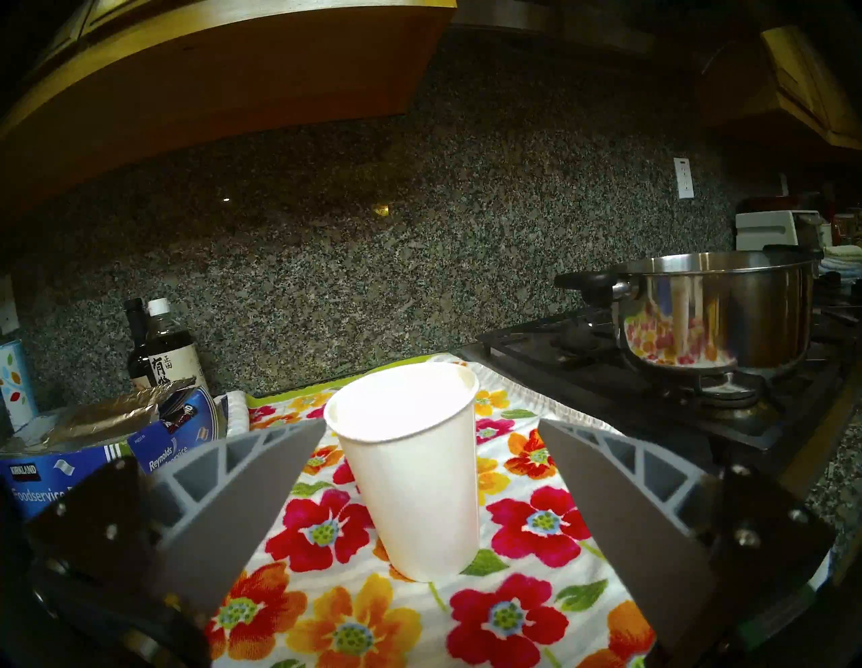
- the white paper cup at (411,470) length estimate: 4.8 inches
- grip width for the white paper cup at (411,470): 2.5 inches
